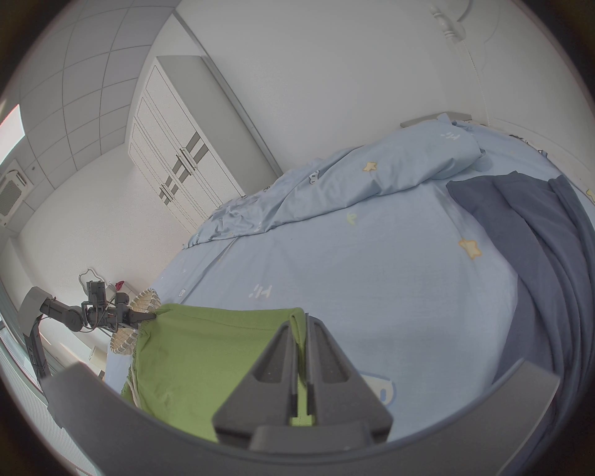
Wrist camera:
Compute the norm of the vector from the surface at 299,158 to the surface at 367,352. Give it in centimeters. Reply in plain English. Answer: My estimate is 152.7 cm.
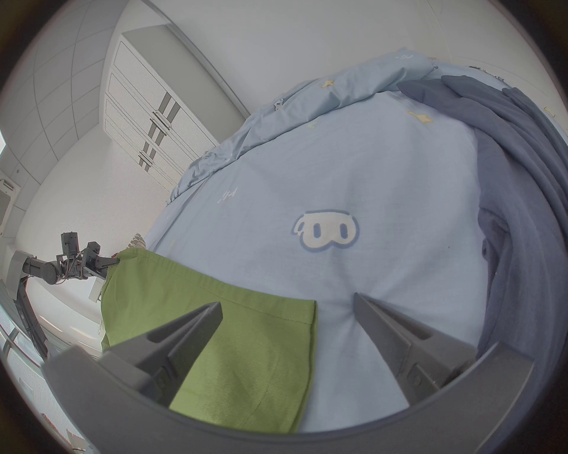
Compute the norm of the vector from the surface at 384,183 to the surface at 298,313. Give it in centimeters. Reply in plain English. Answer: My estimate is 11.5 cm.
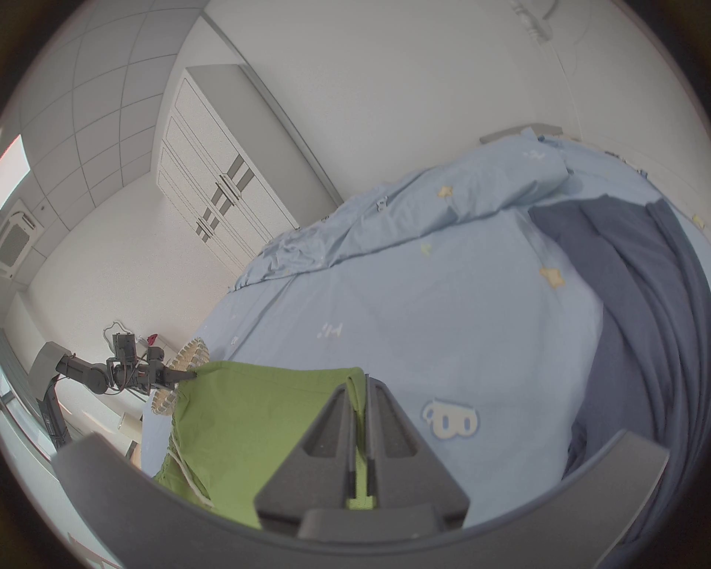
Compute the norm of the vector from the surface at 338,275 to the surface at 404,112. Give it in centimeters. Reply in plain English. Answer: My estimate is 121.3 cm.
